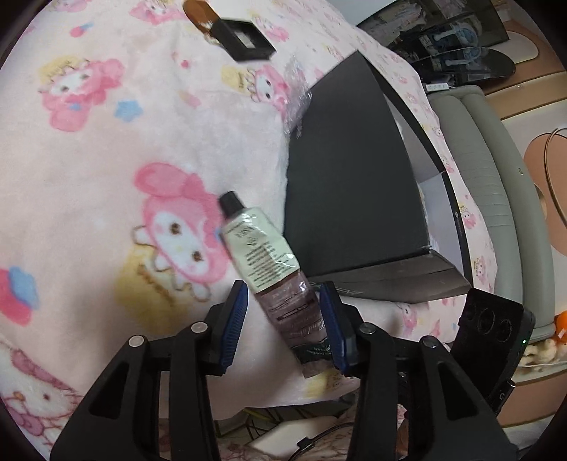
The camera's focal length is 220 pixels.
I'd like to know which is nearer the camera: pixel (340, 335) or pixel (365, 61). pixel (340, 335)
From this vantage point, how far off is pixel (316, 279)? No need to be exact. 14 cm
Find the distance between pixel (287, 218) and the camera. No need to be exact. 18 cm
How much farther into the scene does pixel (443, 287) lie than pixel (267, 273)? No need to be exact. 4 cm
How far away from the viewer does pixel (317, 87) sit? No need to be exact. 21 cm
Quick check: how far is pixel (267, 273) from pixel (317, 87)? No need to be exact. 22 cm
